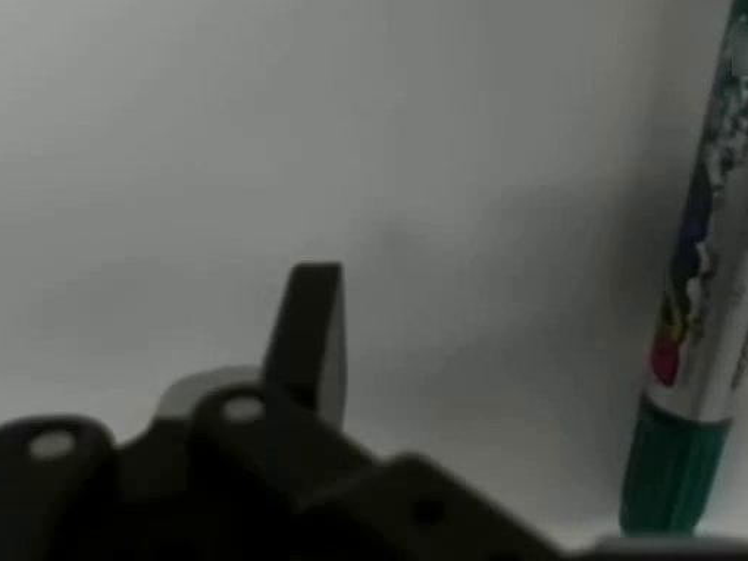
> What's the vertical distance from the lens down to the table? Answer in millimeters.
It's 184 mm up.
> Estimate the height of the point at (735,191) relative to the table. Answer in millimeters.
It's 17 mm up.
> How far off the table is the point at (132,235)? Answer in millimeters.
It's 0 mm up.
